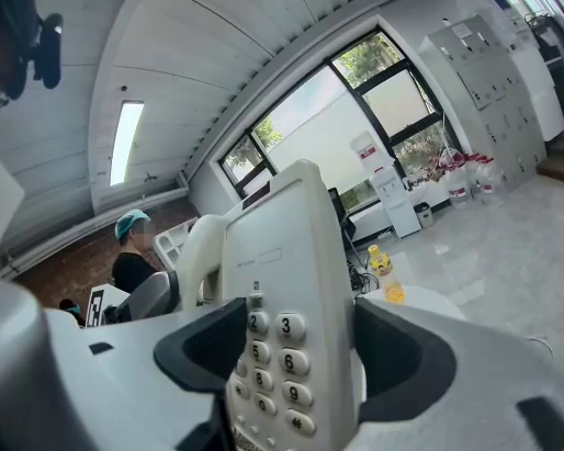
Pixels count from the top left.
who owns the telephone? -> can't tell from the photo
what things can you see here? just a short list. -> telephone, bottles, water dispenser, lockers, windows, ceiling light, person in a cap
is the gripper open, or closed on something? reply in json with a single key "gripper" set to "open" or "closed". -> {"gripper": "closed"}
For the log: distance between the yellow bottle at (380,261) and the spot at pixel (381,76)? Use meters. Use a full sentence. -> Between the yellow bottle at (380,261) and the spot at pixel (381,76), the distance is 2.7 metres.
